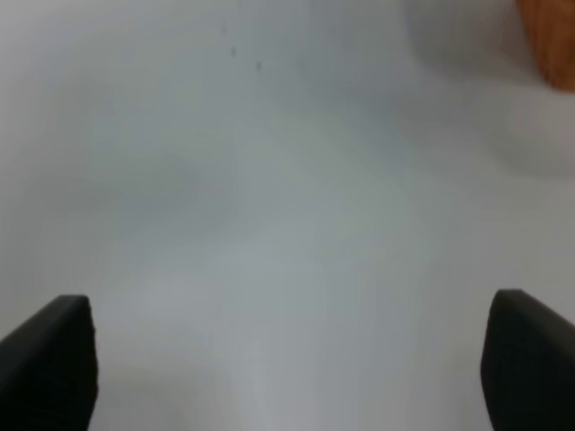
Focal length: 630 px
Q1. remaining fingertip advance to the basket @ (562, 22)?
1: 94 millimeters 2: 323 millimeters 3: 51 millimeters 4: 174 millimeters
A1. 2

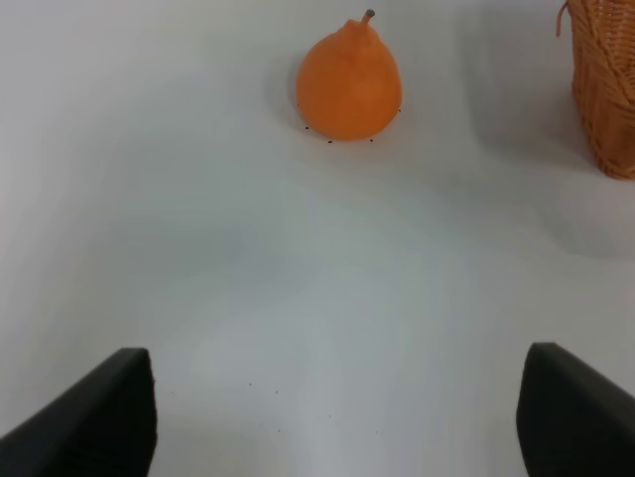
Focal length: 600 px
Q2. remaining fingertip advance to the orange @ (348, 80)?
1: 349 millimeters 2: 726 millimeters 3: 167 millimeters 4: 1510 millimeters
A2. 1

